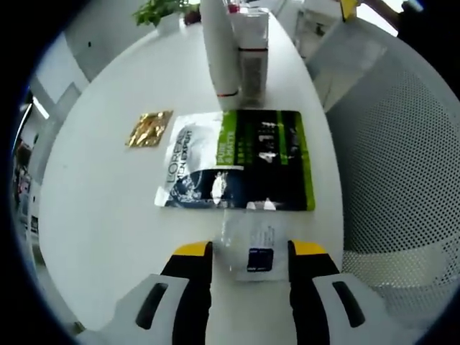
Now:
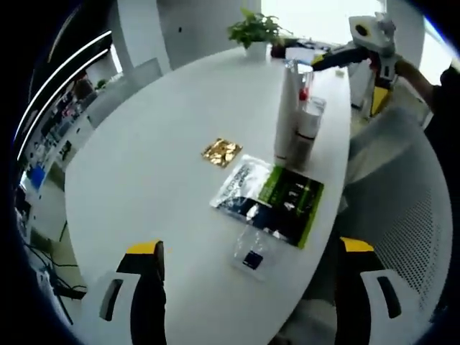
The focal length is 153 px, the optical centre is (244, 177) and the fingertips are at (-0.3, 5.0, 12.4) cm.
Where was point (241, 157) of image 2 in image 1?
[174, 122]
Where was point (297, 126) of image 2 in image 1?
[238, 42]
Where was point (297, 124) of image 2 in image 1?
[236, 42]
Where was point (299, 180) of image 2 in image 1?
[265, 118]
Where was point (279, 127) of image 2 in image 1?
[213, 56]
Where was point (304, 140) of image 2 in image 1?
[253, 55]
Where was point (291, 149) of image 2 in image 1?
[239, 76]
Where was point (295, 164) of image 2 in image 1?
[251, 99]
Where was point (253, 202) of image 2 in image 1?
[213, 172]
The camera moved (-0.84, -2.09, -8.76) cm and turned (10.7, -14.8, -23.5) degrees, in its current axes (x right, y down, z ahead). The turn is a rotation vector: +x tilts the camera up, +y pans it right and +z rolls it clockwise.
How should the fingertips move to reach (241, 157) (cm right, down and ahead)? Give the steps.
Same point in image 1: (174, 122)
Lens distortion: too large to triangulate
Depth by eye: about 29.3 cm
Right of the camera: about -0.7 cm
Down from the camera: about -3.7 cm
Offset = (right, down, depth) - fingertips = (-0.7, -3.7, 29.3) - (-0.3, 5.0, 12.4) = (-0.4, -8.7, 16.9) cm
Is that point where the fingertips would close? no
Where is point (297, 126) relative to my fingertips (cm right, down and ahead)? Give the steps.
Same point in image 1: (238, 42)
Lens distortion: too large to triangulate
Depth by eye: about 19.2 cm
Right of the camera: about 7.3 cm
Down from the camera: about -7.0 cm
Offset = (right, down, depth) - fingertips = (7.3, -7.0, 19.2) - (-0.3, 5.0, 12.4) = (7.6, -12.0, 6.8) cm
Is that point where the fingertips would close? no
